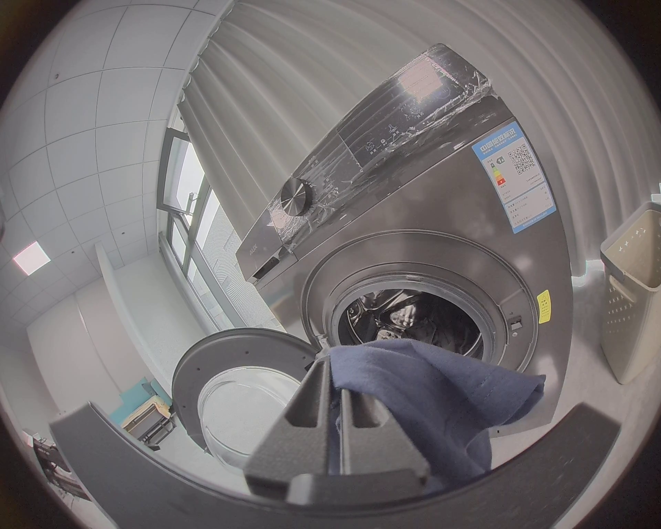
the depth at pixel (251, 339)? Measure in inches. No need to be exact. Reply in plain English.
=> The distance between the lens and pixel (251, 339) is 14 in.
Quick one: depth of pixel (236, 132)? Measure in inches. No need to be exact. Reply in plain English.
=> Pixel (236, 132) is at a depth of 36 in.
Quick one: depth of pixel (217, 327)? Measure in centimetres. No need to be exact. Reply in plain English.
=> Pixel (217, 327) sits 294 cm from the camera.
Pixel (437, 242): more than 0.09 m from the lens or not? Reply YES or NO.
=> YES
